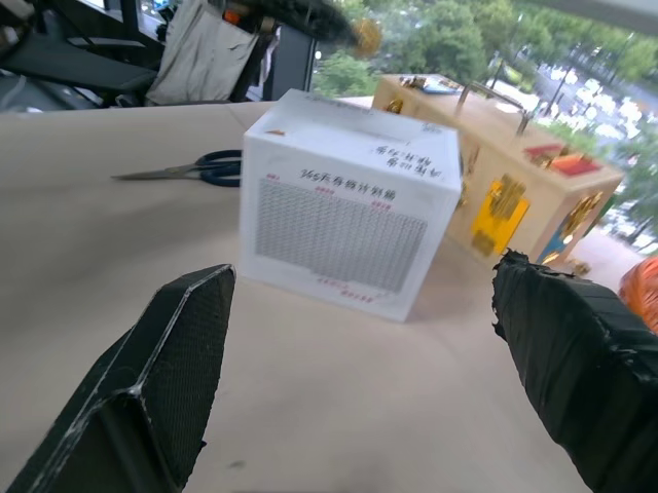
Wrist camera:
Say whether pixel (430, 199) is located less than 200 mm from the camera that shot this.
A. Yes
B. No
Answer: B
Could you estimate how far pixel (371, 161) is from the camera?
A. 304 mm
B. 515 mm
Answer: A
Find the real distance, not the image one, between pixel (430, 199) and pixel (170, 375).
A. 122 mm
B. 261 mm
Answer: B
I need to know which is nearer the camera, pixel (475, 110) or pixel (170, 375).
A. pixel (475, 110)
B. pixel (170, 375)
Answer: B
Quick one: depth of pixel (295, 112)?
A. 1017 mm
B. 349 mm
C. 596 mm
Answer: B
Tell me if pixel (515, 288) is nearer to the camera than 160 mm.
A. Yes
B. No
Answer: A
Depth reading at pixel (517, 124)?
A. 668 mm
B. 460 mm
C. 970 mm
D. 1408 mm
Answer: B
